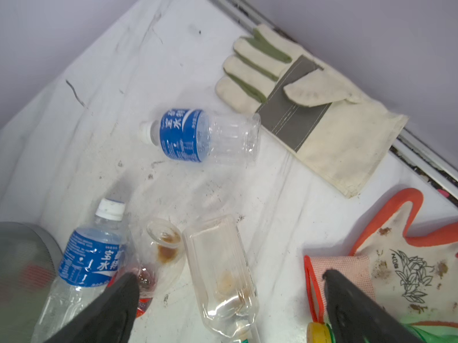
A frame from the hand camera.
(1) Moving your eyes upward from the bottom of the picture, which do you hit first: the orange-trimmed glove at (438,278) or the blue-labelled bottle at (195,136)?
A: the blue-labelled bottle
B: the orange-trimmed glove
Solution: B
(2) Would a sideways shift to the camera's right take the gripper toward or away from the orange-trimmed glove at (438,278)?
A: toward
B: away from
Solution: A
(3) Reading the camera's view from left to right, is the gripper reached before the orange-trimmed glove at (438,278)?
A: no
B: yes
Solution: B
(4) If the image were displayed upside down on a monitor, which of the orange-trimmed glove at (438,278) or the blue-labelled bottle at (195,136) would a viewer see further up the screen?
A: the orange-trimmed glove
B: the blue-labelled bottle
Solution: A
